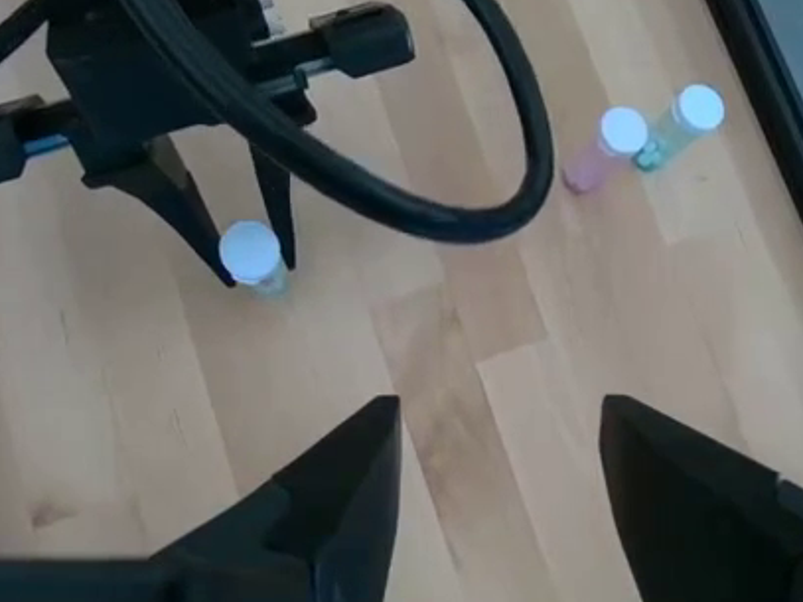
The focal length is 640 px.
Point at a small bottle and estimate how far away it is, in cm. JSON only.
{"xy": [622, 125], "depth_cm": 33.4}
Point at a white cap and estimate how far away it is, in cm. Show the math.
Pixel: (249, 251)
Endpoints: (231, 226), (267, 274)
Span in the image = √((267 − 231)² + (274 − 226)²) = 60 px
Physical span ≈ 2.8 cm
Depth = focal length × physical span / span in the image = 640 × 2.8 / 60 = 29.9 cm
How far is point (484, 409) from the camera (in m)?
0.355
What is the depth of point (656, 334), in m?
0.384
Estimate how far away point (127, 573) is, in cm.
3.4
